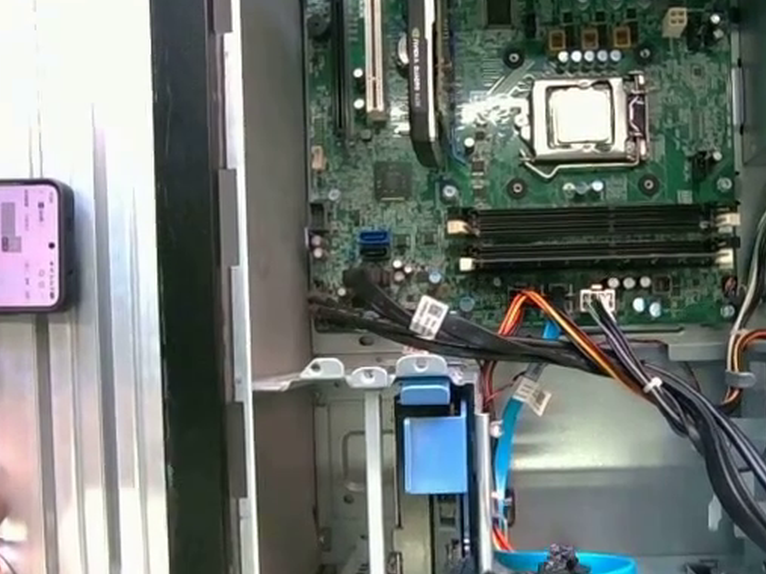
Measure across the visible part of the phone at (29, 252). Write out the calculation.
Physical size ≈ 7.9 cm
Endpoints: (29, 180), (29, 311)
Size in the image = 311 - 180 = 131 px
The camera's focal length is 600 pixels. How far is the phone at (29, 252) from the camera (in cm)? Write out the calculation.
Depth = focal length · physical size / size in the image = 600 · 7.9 / 131 = 36.2 cm
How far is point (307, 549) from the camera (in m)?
0.326
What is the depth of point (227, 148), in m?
0.195
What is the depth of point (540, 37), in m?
0.344
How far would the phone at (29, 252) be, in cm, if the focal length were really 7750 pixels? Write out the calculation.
Depth = focal length · physical size / size in the image = 7750 · 7.9 / 131 = 467.4 cm
